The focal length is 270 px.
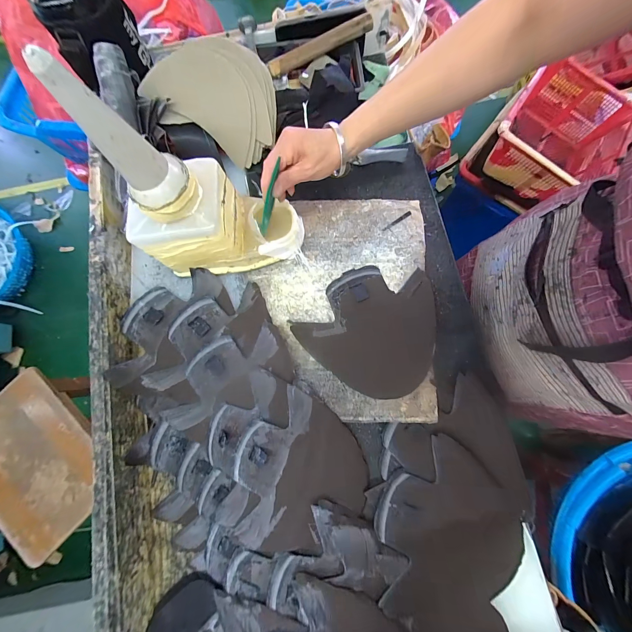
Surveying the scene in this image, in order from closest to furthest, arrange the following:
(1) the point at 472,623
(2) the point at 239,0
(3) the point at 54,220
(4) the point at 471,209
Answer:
(1) the point at 472,623, (4) the point at 471,209, (3) the point at 54,220, (2) the point at 239,0

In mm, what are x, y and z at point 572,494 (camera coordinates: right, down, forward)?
(513, 358, 546)

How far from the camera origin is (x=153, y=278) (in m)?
0.445

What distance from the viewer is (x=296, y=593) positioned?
13.14 inches

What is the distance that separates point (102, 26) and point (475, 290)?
2.232 feet

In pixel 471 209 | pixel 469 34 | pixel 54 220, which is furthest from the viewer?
pixel 54 220

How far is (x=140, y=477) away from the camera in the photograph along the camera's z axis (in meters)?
0.399

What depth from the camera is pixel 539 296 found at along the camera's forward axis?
13.01 inches

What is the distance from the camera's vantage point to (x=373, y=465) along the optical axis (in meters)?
0.375

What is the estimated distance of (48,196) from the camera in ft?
4.754

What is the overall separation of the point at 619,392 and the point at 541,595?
29.9 cm

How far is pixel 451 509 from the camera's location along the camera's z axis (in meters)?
0.355

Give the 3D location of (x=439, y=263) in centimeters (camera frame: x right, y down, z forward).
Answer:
(19.6, -8.4, 43.3)

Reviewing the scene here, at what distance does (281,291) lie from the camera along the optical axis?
420 mm

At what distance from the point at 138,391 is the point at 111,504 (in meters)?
0.138

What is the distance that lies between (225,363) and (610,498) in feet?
2.660

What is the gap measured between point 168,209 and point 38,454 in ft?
2.495

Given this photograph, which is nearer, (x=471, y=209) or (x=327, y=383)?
(x=327, y=383)

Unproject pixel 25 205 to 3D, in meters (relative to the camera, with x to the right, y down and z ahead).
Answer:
(-1.558, -0.594, 1.465)

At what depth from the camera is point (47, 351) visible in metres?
1.287

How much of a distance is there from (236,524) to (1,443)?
0.728 meters

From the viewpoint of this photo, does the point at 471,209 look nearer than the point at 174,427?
No

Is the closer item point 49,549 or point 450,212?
point 49,549
